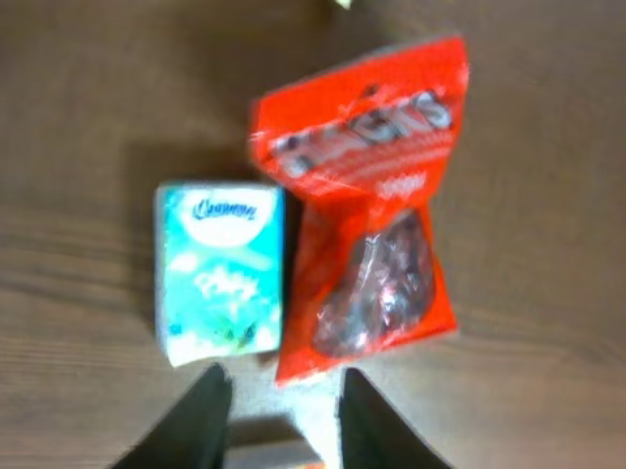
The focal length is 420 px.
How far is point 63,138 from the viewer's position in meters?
0.167

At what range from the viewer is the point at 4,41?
0.504 ft

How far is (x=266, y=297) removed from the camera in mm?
188

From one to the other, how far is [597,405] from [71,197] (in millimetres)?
424

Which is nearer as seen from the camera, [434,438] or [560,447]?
[434,438]

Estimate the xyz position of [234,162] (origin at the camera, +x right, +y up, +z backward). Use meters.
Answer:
(-0.038, 0.035, -0.201)

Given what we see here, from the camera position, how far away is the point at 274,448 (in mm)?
226

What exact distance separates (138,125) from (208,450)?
149 millimetres

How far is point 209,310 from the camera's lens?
17.7 cm

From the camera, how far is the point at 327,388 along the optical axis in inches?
9.53

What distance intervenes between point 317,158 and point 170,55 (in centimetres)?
8.2

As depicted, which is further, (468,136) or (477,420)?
(477,420)

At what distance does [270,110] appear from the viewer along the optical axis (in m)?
0.159

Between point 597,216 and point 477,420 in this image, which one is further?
point 597,216

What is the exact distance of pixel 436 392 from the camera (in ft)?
0.923

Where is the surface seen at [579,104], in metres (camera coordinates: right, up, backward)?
(0.189, 0.092, -0.313)

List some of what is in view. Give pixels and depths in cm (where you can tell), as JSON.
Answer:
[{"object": "teal tissue pack", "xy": [221, 272], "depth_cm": 17.7}, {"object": "red snack pouch", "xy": [371, 207], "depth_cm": 17.6}, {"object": "orange-edged box", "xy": [279, 457]}]
